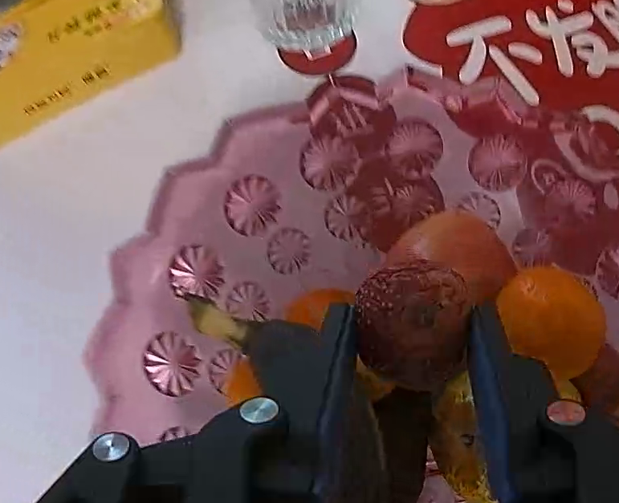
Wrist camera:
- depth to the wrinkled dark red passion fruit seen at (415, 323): 116 millimetres.
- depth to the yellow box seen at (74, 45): 295 millimetres.
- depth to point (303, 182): 244 millimetres.
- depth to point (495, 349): 98 millimetres.
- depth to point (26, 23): 314 millimetres.
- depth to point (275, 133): 231 millimetres.
